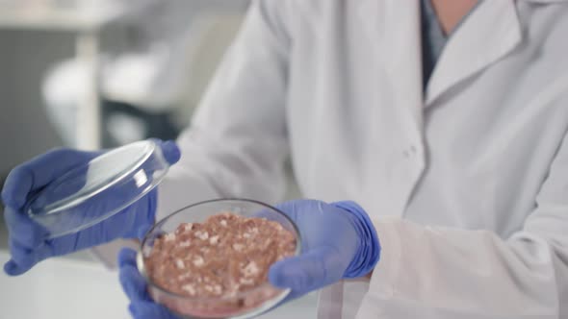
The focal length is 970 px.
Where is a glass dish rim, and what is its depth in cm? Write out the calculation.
Pixel: (240, 294)
Opposite edges: (138, 267), (299, 236)
Size in the image = √((299 - 138)² + (267 - 236)²) = 164 px
Actual size ≈ 10.0 cm
Depth = focal length · actual size / size in the image = 970 · 10.0 / 164 = 59.1 cm
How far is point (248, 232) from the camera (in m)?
0.626
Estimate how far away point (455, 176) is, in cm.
79.8
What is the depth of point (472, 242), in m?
0.703
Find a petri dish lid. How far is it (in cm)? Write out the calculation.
Pixel: (98, 188)
Opposite edges: (34, 220), (163, 155)
Size in the image = √((163 - 34)² + (220 - 155)²) = 144 px
Actual size ≈ 9.5 cm
Depth = focal length · actual size / size in the image = 970 · 9.5 / 144 = 64.0 cm
